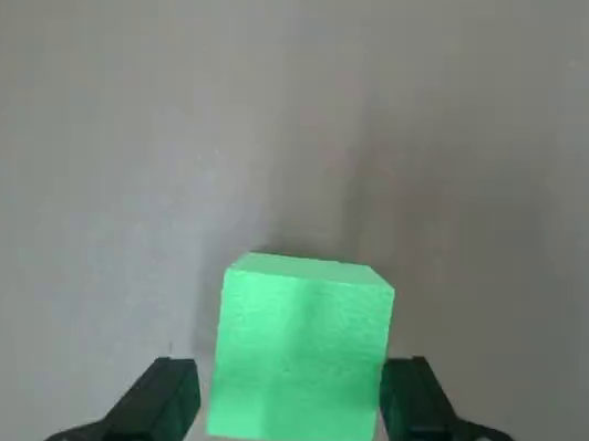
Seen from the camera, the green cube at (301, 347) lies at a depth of 14.9 centimetres.
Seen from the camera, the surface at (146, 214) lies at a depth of 21.1 centimetres.
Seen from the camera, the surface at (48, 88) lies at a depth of 21.1 centimetres.
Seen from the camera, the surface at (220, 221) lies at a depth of 21.0 centimetres.
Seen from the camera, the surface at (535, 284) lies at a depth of 20.7 centimetres.
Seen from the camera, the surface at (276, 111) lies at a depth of 20.9 centimetres.
